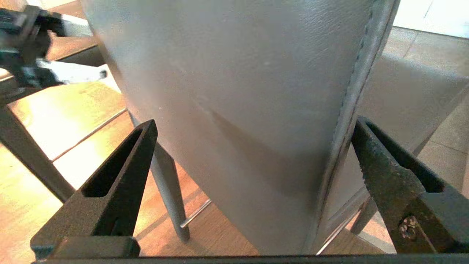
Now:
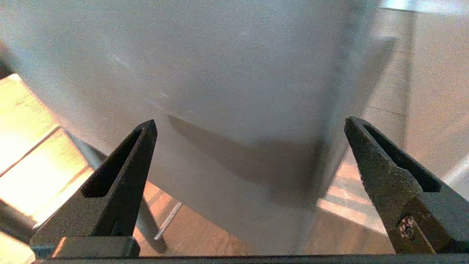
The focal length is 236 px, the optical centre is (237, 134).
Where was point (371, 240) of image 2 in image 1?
out of view
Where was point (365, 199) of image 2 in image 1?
hidden
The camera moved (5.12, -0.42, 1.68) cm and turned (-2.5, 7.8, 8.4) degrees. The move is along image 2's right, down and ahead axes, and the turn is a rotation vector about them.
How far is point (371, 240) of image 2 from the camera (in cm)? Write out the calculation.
Same point in image 1: out of view, so can't triangulate
Estimated depth ≈ 68.2 cm
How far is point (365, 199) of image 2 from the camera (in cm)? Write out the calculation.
Same point in image 1: hidden, so can't triangulate
Estimated depth ≈ 77.1 cm
